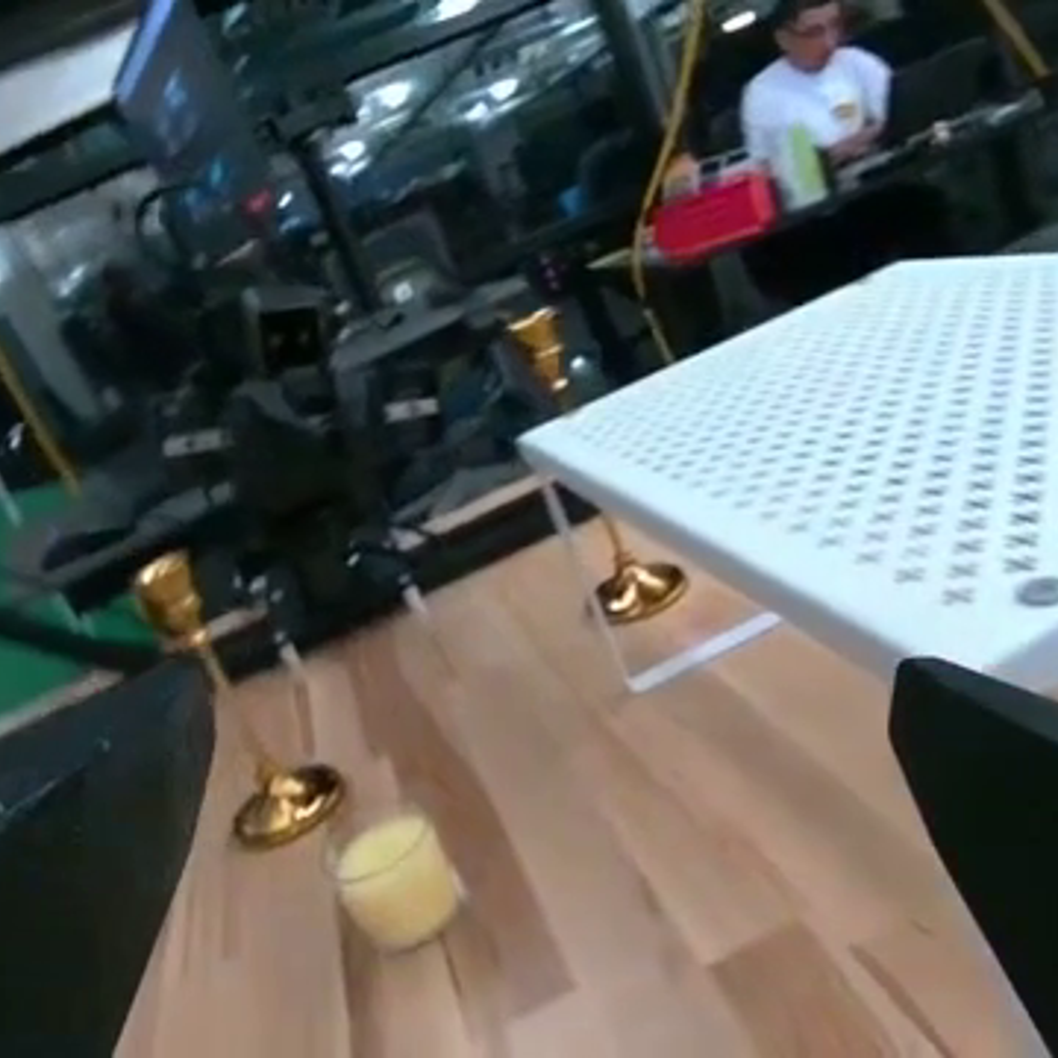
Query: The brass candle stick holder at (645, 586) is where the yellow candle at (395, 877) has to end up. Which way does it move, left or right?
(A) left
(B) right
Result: B
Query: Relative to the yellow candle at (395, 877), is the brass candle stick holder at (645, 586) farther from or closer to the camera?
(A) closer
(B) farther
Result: B
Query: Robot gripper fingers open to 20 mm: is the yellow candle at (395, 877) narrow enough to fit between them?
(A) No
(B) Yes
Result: A
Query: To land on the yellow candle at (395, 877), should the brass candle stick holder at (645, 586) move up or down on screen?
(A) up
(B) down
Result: B
